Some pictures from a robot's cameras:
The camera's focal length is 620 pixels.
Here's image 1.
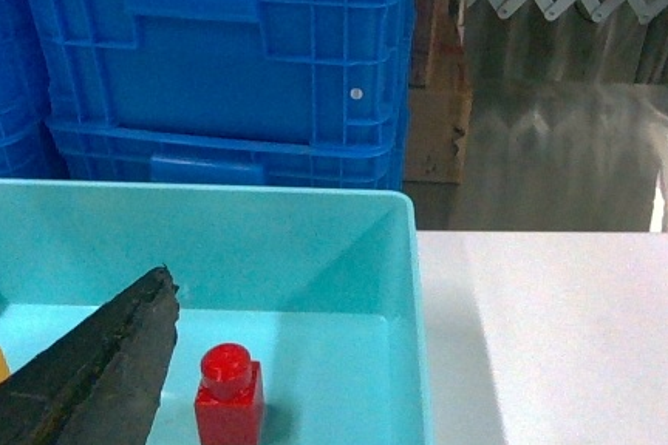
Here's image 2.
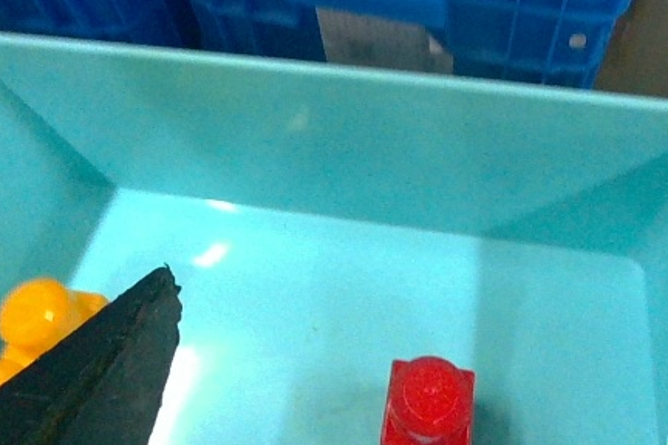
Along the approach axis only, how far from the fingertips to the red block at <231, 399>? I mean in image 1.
14.2 centimeters
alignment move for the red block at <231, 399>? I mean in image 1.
8.9 centimeters left / 20.9 centimeters down
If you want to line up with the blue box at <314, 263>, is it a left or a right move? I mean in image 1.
left
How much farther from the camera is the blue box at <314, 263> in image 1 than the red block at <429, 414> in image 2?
20.7 centimeters
